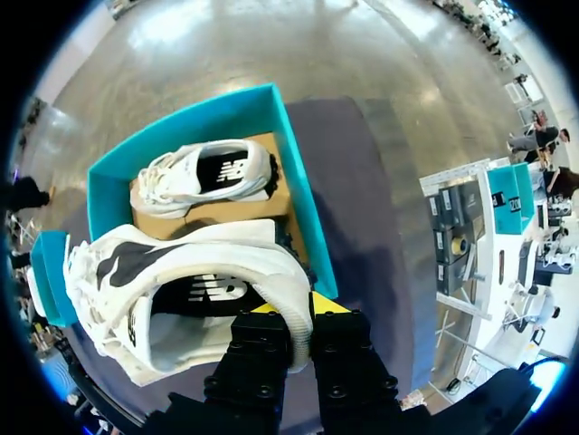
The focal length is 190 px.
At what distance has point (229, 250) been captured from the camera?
0.092 metres

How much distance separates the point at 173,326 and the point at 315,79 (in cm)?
160.8

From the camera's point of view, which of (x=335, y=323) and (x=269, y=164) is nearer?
(x=335, y=323)

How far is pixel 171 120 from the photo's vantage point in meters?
0.196

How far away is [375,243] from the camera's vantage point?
1.233 feet

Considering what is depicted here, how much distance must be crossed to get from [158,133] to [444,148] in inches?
81.03

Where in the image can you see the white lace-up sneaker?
(227,249)

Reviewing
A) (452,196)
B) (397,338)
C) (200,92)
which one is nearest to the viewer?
(397,338)

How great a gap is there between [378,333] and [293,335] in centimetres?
41.1

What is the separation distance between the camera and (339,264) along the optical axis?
0.365 meters

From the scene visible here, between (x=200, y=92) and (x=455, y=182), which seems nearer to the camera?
(x=455, y=182)

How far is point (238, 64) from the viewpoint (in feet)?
3.545

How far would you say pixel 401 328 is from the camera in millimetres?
388

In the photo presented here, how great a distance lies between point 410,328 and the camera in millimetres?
393

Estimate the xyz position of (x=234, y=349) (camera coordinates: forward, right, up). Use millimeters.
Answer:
(64, -29, -54)

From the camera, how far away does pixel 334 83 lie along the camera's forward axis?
119.3cm

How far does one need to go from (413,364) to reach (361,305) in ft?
1.169

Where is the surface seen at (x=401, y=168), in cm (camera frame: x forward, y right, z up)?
(39.0, 23.1, 12.7)
